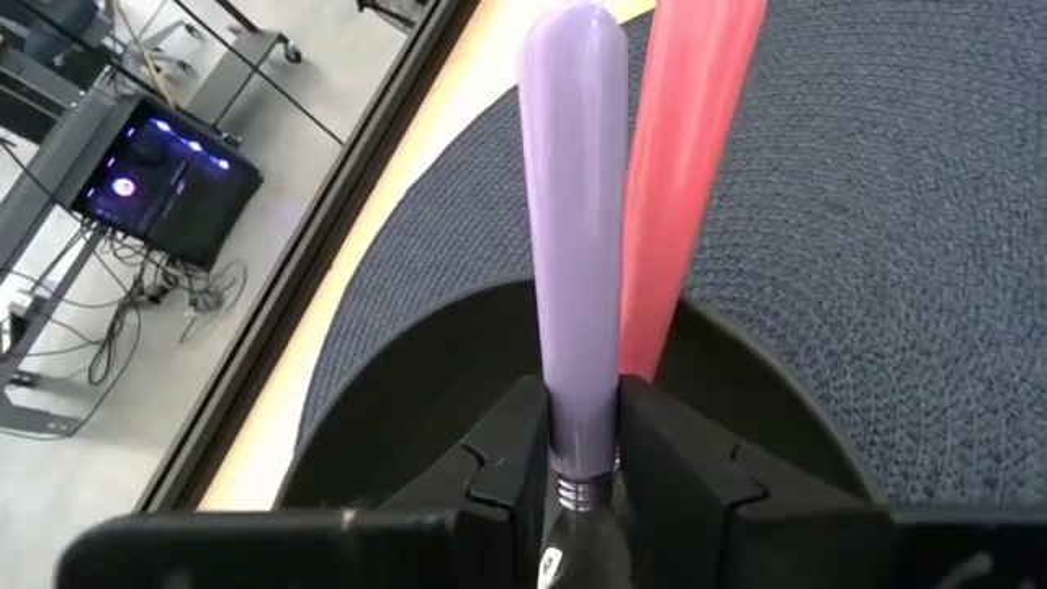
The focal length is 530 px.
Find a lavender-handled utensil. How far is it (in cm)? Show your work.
Location: (575, 213)
Edge pixels: (530, 240), (622, 240)
Size in the image = 622 - 530 = 92 px
True size ≈ 1.5 cm
Depth = focal length · true size / size in the image = 530 · 1.5 / 92 = 8.6 cm
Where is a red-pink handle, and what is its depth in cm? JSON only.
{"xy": [696, 148], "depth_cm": 9.2}
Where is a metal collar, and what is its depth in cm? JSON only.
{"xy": [575, 493], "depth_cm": 10.8}
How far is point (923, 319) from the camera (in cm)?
15.4
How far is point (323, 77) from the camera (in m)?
2.38
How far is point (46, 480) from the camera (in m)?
2.22
